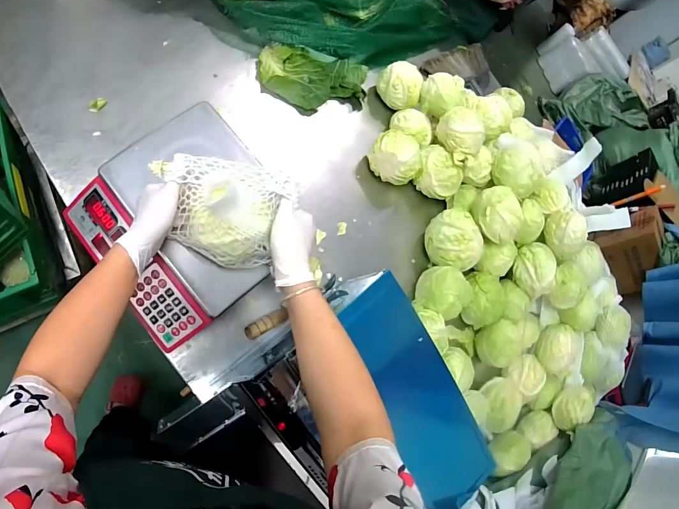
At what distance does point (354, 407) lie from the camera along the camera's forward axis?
0.427 meters

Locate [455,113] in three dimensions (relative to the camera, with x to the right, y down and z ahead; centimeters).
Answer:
(26.3, -29.3, 78.5)

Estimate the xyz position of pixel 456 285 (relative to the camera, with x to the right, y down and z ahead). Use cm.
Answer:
(24.0, 6.0, 77.4)

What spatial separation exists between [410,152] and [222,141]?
15.06 inches

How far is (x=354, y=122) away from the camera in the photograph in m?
0.883

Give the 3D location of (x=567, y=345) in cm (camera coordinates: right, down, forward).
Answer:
(58.8, 21.1, 84.5)

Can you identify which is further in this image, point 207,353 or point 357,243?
point 357,243

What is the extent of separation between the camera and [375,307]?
2.007 ft

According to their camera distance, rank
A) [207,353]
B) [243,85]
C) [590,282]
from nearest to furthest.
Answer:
[207,353], [243,85], [590,282]

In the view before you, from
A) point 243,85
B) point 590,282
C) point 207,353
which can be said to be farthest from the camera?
point 590,282

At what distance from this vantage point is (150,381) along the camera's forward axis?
119.5cm

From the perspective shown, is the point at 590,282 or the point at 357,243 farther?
the point at 590,282

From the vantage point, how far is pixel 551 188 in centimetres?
86.8

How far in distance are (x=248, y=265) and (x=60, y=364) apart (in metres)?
0.297

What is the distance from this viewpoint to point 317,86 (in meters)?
0.807

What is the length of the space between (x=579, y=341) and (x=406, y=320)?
2.118 ft

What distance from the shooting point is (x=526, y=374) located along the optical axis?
0.854m

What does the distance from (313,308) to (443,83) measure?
62.2 centimetres

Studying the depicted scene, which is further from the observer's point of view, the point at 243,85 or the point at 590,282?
the point at 590,282

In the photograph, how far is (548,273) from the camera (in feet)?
2.768

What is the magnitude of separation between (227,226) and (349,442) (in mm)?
300

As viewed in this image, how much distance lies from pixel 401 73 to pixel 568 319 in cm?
76.4

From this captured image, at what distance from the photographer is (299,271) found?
1.661 ft
